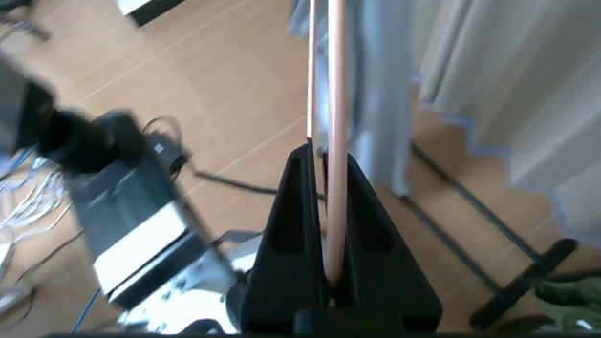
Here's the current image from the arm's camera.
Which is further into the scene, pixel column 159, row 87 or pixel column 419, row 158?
pixel column 159, row 87
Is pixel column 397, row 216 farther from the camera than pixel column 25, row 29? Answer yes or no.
no
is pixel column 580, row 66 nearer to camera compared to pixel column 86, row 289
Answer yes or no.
yes
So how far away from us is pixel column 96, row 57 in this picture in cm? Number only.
161.2
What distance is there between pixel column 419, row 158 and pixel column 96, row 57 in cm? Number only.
167.8
